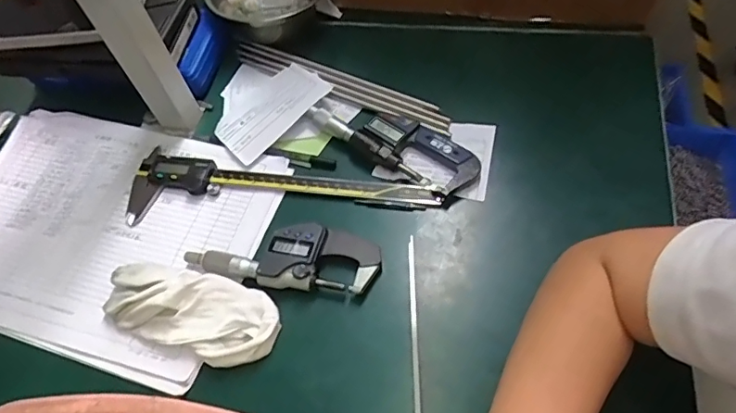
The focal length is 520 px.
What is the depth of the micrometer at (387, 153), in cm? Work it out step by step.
Edge pixels: (312, 107), (475, 181)
Actual size ≈ 16.4 cm
Apparent size = √((475 - 312)² + (181 - 107)²) = 179 px
Distance from the camera = focal length · actual size / apparent size = 520 · 16.4 / 179 = 47.6 cm
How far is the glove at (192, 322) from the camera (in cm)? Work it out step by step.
Edge pixels: (110, 280), (275, 342)
Actual size ≈ 13.8 cm
Apparent size = √((275 - 110)² + (342 - 280)²) = 176 px
Distance from the camera = focal length · actual size / apparent size = 520 · 13.8 / 176 = 40.8 cm
